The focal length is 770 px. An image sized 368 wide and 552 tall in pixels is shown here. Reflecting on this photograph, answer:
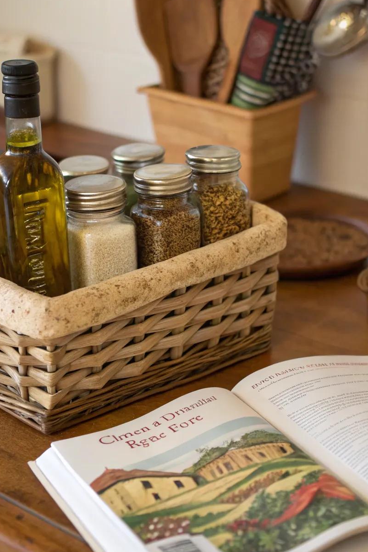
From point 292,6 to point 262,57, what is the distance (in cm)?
21

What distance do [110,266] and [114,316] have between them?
0.24 ft

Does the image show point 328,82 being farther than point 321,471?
Yes

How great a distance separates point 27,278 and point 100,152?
0.93 m

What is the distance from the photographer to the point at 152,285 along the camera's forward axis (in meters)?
0.76

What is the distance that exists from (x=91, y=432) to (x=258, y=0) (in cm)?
85

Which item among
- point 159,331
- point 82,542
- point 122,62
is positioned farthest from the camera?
point 122,62

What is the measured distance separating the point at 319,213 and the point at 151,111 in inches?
14.6

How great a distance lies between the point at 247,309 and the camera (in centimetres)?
89

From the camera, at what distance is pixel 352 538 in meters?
0.63

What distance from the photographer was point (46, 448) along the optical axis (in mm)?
753

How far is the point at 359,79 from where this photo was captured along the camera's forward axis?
4.56 feet

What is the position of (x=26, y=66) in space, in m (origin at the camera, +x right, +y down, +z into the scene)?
(-0.15, -0.20, 0.71)

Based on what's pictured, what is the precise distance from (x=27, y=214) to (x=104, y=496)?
0.29 m

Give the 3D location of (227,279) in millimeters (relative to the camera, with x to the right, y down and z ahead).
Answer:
(48, 4, 859)

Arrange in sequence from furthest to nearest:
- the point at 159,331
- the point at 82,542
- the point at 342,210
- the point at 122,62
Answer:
the point at 122,62, the point at 342,210, the point at 159,331, the point at 82,542

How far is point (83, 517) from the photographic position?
2.10 ft

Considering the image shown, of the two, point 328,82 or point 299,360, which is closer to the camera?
point 299,360

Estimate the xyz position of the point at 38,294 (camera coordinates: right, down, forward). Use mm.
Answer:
(-134, 17, 709)

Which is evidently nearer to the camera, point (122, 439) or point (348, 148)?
point (122, 439)

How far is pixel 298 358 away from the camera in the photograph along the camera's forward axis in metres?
0.89

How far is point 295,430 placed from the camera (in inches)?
29.8

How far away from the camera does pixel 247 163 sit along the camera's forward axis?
53.1 inches
